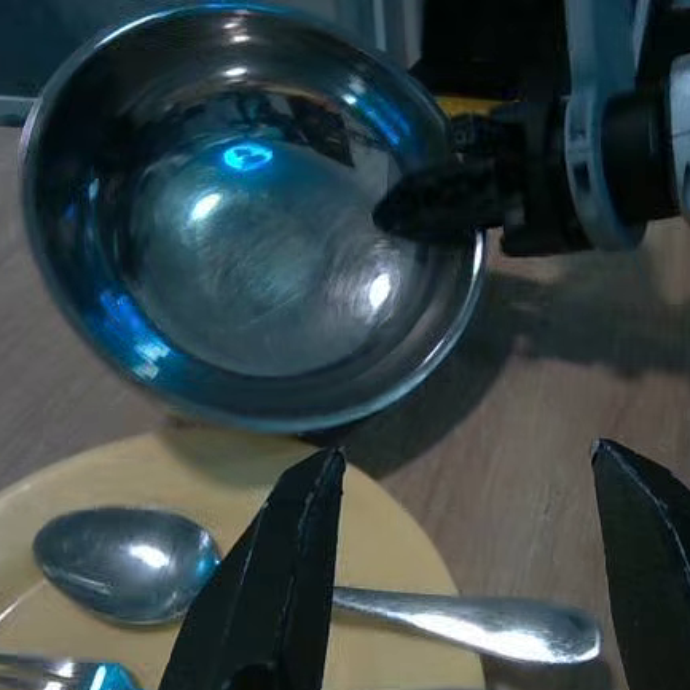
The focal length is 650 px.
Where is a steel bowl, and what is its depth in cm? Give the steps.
Position in the image: (214, 147)
Edges: (45, 281), (425, 165)
Apparent span = √((425 - 45)² + (281 - 165)²) = 397 px
Physical span ≈ 15.8 cm
Distance = focal length · physical span / apparent span = 650 · 15.8 / 397 = 25.9 cm
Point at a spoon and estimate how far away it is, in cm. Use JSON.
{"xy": [133, 564], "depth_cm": 21.2}
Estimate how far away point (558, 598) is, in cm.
20.8
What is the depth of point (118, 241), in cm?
26.1
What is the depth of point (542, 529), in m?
0.23
